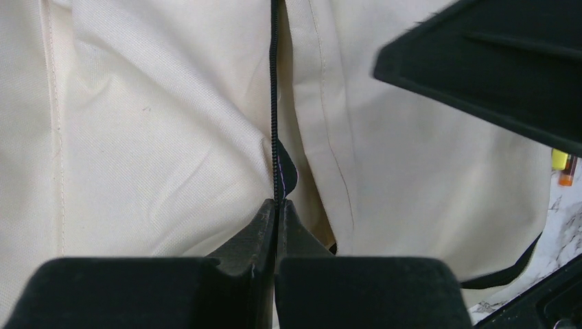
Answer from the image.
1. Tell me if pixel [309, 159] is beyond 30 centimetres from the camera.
No.
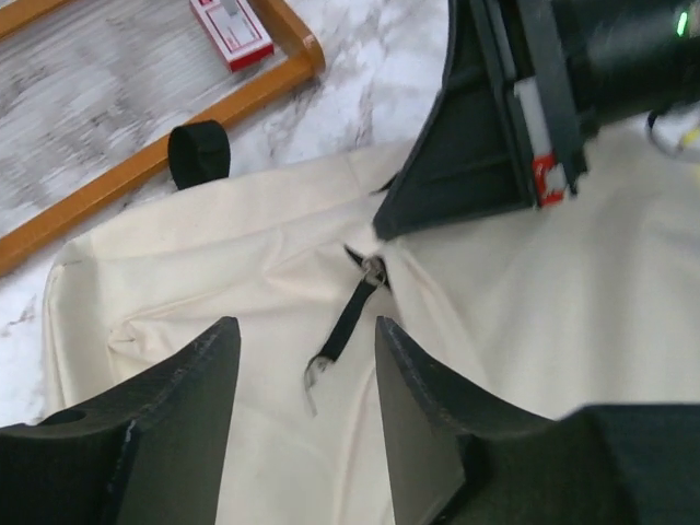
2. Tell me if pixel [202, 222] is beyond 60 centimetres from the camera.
No.
